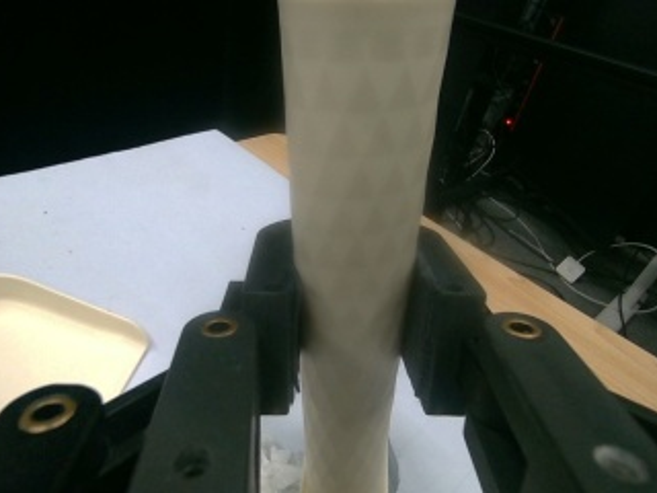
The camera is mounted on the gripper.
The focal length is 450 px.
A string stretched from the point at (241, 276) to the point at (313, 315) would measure 233 mm.
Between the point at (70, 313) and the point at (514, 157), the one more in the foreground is the point at (70, 313).
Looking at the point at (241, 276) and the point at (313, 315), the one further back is the point at (241, 276).
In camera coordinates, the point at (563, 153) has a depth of 1656 mm.
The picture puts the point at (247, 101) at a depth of 1170 mm.
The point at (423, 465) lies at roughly 226 mm from the camera.
